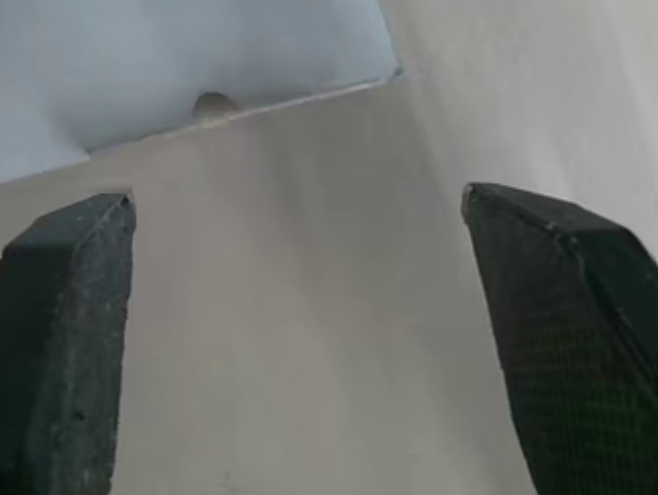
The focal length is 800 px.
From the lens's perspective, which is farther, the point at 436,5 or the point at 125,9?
the point at 436,5

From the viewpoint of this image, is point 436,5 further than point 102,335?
Yes

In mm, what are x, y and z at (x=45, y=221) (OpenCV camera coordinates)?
(-33, -3, 93)

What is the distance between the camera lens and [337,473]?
20.5 centimetres

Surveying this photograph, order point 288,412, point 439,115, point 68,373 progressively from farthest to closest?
1. point 439,115
2. point 288,412
3. point 68,373

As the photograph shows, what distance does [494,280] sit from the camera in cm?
10.0

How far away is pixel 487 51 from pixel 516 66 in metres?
0.02

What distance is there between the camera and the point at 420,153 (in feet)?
0.82

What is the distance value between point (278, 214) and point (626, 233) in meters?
0.13

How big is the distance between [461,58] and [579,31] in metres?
0.11

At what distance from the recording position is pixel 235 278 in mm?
187

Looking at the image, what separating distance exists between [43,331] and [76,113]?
10.0 cm

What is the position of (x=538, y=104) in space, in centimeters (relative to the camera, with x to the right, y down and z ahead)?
(8.2, -5.6, 31.9)

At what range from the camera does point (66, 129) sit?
0.15 m

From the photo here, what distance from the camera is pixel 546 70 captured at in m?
0.33

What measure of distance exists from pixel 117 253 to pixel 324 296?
0.12 m

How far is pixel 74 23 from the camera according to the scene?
6.23 inches

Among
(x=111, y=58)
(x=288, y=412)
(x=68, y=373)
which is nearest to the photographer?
(x=68, y=373)

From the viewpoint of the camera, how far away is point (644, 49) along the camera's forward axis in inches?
16.71

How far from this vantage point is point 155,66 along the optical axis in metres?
0.17

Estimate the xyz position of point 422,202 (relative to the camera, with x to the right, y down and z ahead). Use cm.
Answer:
(2.8, -1.4, 24.9)
